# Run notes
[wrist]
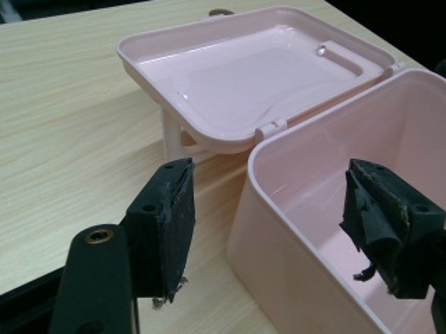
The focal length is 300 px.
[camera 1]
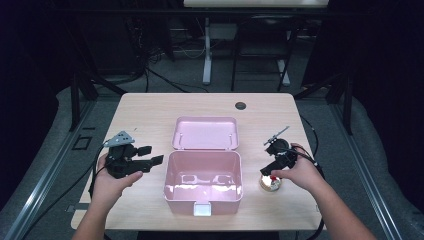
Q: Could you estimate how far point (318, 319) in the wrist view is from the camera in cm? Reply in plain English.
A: Looking through the camera, point (318, 319) in the wrist view is about 16.3 cm away.
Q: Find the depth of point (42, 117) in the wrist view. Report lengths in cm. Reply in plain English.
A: Along the camera's viewing axis, point (42, 117) in the wrist view is 33.2 cm out.
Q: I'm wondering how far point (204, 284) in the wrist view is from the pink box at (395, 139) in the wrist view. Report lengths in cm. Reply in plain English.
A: The distance of the pink box at (395, 139) in the wrist view from point (204, 284) in the wrist view is about 23.1 cm.
